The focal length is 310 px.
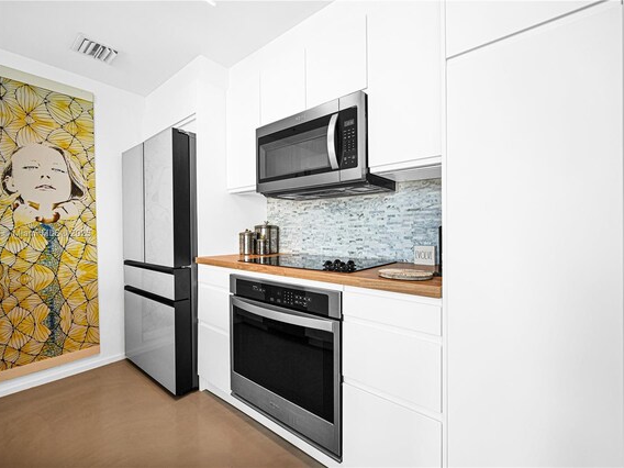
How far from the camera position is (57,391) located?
227 cm

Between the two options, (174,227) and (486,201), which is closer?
(486,201)

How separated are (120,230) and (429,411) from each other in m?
2.84

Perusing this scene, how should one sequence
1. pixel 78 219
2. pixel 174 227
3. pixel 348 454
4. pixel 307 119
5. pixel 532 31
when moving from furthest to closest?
1. pixel 78 219
2. pixel 174 227
3. pixel 307 119
4. pixel 348 454
5. pixel 532 31

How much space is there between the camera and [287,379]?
166 centimetres

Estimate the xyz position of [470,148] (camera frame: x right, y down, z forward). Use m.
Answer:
(0.51, -0.28, 1.04)

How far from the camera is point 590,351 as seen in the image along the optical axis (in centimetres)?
86

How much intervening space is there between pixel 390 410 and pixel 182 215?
1.74 m

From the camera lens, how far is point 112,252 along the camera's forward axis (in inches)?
110

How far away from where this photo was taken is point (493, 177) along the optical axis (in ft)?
3.27

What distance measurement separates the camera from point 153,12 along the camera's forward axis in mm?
1864

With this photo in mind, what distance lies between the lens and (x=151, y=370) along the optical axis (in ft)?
7.89

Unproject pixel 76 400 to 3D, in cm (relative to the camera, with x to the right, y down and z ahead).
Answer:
(-165, 117, 215)

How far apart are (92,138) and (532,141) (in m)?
3.12

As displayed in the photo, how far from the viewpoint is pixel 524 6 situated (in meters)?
0.94

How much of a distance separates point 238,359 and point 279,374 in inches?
14.0

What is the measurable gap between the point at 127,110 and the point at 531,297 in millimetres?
3330

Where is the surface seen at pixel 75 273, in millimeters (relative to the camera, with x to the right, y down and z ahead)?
(-1983, 327, 2566)

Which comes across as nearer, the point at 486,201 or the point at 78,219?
the point at 486,201

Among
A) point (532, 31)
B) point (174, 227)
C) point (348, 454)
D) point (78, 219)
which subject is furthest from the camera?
point (78, 219)

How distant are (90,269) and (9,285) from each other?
53cm

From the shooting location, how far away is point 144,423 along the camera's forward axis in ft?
6.24
